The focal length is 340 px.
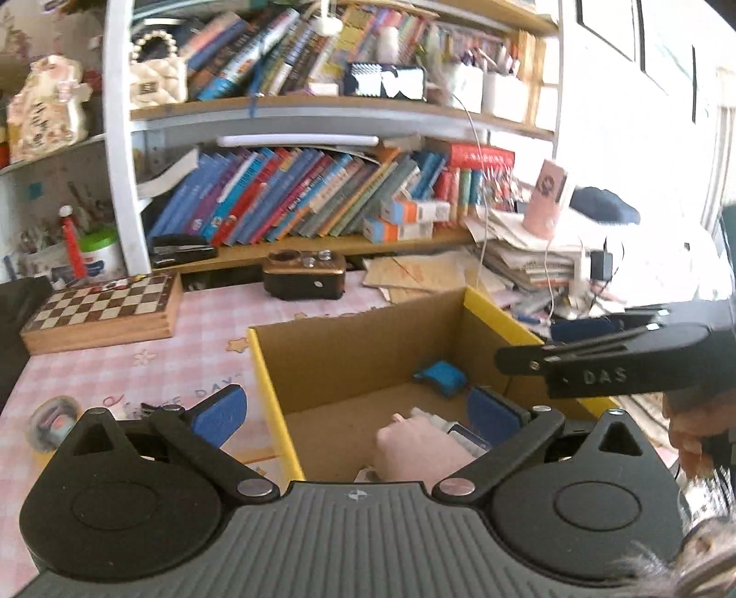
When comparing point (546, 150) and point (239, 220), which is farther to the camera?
point (546, 150)

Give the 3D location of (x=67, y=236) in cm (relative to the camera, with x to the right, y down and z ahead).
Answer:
(-51.4, -12.5, 44.5)

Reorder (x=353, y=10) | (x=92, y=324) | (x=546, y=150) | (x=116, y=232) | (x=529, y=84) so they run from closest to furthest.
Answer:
1. (x=92, y=324)
2. (x=353, y=10)
3. (x=116, y=232)
4. (x=529, y=84)
5. (x=546, y=150)

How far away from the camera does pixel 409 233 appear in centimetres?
69.8

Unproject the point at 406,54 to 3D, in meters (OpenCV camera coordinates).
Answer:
(0.101, -0.501, 0.547)

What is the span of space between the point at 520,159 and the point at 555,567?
1084mm

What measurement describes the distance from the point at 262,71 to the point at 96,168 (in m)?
0.48

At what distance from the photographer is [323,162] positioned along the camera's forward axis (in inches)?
24.63

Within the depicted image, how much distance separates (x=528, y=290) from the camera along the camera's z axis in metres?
0.60

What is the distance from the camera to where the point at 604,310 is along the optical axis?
471mm

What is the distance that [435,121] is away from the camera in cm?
74.3

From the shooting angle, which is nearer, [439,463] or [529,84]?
[439,463]

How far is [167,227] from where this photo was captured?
0.58 metres

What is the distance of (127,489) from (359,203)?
685 millimetres

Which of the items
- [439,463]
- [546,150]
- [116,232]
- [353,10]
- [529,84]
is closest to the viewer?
[439,463]

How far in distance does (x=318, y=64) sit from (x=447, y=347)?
545 millimetres

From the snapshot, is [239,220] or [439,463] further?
[239,220]

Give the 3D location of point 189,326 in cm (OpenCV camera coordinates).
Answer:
(-24.9, 3.0, 47.7)

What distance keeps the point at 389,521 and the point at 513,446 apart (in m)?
0.04

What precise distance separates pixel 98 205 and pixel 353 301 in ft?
2.06

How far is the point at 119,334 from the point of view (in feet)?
1.35

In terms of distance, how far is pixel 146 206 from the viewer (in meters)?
0.55

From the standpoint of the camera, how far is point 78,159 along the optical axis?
577 millimetres
